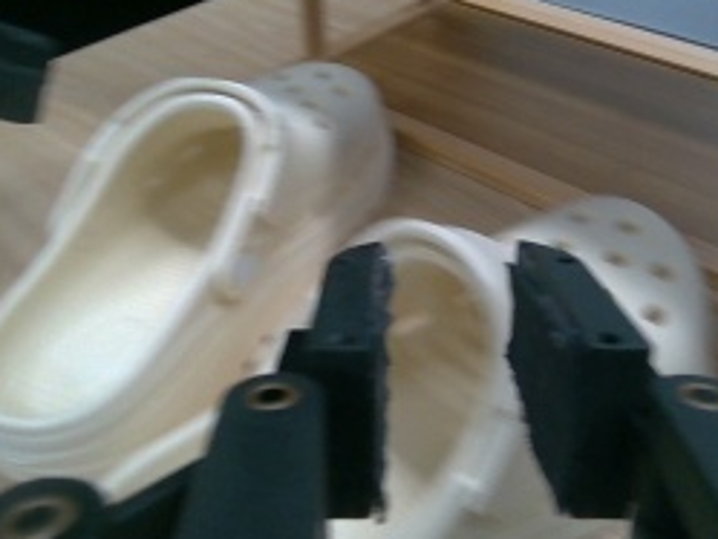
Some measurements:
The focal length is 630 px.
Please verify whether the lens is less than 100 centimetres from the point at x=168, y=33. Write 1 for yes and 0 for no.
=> 1
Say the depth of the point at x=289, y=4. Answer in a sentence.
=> The point at x=289, y=4 is at a depth of 58.1 centimetres.
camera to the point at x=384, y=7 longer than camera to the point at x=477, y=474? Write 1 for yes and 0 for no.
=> 1
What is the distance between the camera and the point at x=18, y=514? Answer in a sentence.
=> The point at x=18, y=514 appears at a camera distance of 5.9 centimetres.
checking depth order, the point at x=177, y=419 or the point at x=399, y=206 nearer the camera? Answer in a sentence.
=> In the comparison between the point at x=177, y=419 and the point at x=399, y=206, the closer to the camera is the point at x=177, y=419.
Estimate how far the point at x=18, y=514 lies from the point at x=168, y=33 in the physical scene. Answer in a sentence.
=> The distance from the point at x=168, y=33 to the point at x=18, y=514 is 55.7 centimetres.
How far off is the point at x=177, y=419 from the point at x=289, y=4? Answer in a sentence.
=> The real-world distance between the point at x=289, y=4 and the point at x=177, y=419 is approximately 44.0 centimetres.
